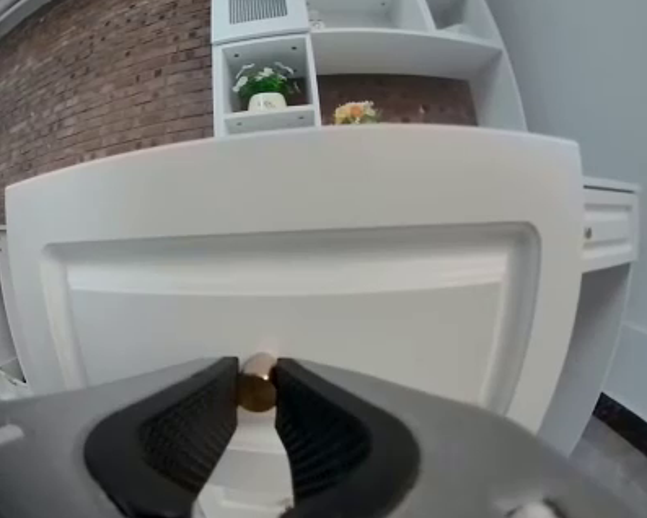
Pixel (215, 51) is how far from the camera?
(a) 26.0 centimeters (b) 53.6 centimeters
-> b
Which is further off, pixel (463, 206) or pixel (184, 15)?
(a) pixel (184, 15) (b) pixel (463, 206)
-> a
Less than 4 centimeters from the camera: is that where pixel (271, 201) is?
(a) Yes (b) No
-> b
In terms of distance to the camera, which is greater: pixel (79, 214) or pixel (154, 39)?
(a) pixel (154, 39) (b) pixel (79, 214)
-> a
